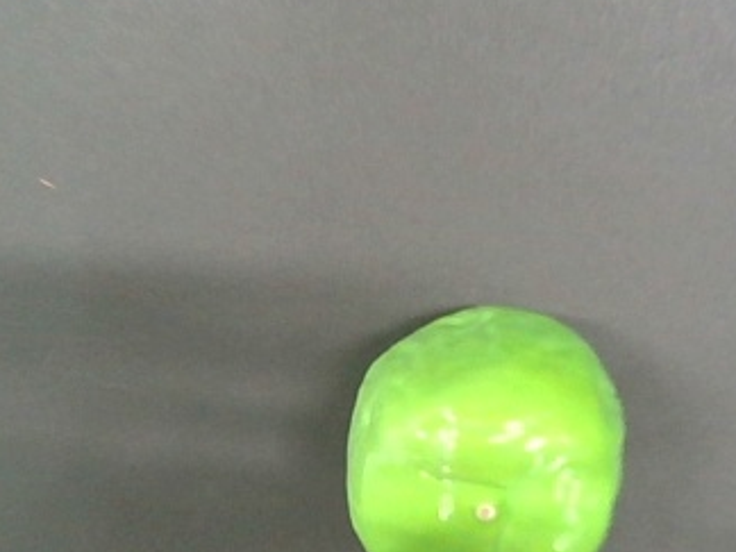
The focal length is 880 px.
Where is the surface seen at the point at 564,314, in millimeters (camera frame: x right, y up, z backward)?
(58, -11, -253)

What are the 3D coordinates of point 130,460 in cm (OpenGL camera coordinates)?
(-7.2, -5.6, -27.6)

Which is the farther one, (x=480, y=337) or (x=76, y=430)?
(x=76, y=430)

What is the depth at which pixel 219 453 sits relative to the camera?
0.272 metres

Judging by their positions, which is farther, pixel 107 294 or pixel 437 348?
pixel 107 294

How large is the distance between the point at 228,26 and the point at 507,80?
3.09 inches

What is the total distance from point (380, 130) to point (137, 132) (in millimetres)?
69

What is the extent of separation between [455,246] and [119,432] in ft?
0.384

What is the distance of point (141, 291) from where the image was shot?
265 millimetres

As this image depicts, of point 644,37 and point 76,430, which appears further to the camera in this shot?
point 76,430

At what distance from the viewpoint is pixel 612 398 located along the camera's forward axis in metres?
0.215

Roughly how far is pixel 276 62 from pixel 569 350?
0.114 meters

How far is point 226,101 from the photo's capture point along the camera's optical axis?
253 mm

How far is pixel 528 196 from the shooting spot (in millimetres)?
248

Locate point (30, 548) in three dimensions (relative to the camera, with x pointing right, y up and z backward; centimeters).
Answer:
(-10.5, -8.6, -28.5)

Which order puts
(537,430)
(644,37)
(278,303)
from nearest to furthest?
(537,430)
(644,37)
(278,303)

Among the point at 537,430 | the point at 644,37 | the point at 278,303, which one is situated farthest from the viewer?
the point at 278,303

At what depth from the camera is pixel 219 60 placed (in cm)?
25.1

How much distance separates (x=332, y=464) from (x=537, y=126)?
4.63 inches

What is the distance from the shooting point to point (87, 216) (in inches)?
10.36

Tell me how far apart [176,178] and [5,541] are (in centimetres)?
12.9

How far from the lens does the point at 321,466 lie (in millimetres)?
269

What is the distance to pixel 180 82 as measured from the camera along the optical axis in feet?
0.831
